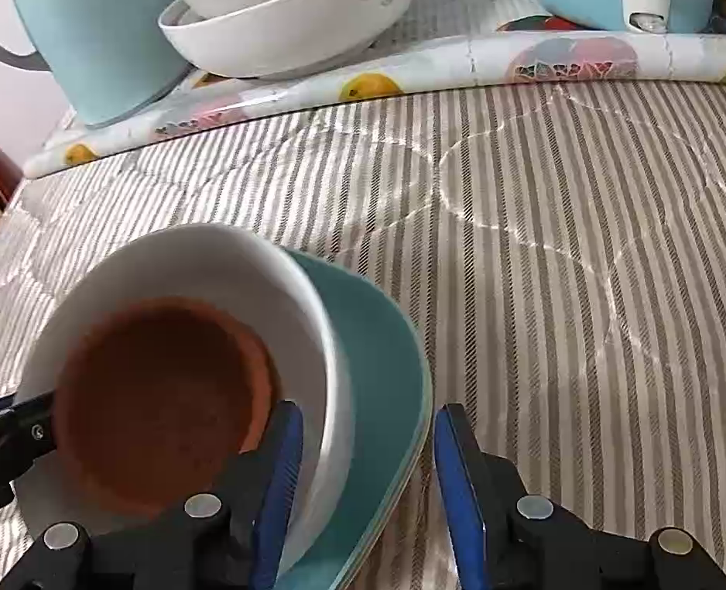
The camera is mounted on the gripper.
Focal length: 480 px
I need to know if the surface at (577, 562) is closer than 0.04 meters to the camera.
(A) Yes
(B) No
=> B
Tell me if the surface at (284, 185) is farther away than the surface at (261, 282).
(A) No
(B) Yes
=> B
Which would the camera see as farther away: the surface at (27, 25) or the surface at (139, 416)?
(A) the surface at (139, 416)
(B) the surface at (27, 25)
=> B
